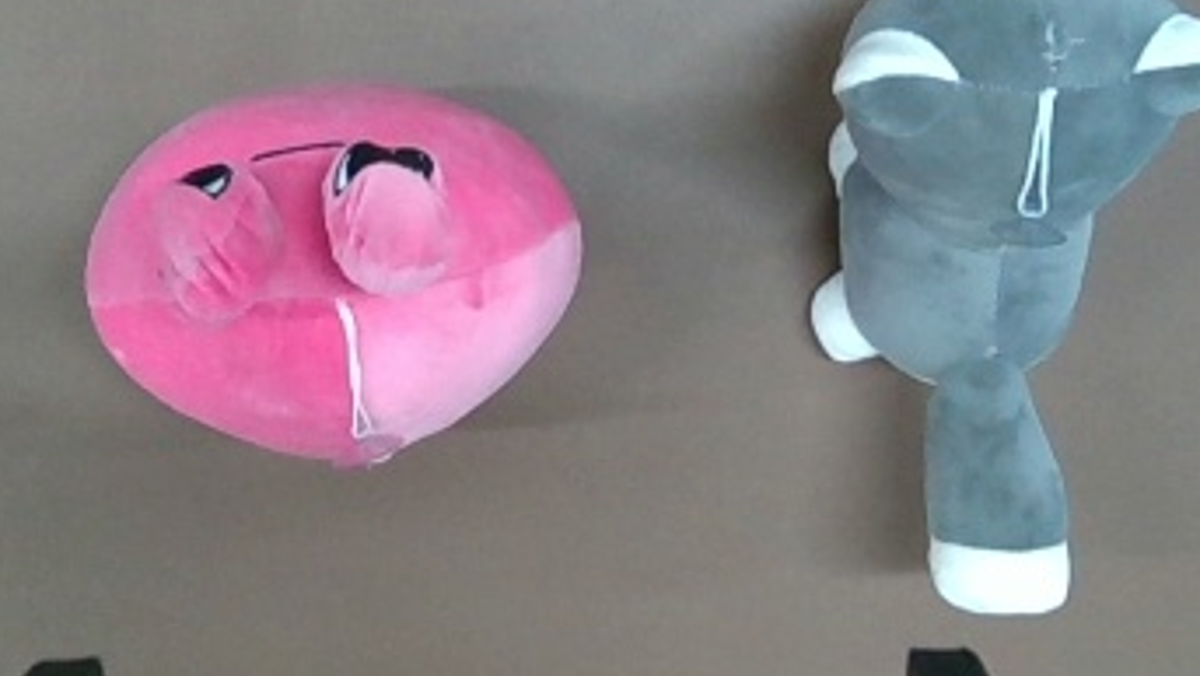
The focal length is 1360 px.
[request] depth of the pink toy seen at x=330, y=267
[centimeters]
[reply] Close to 45.8 centimeters.
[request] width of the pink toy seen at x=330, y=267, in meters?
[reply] Looks like 0.171 meters.
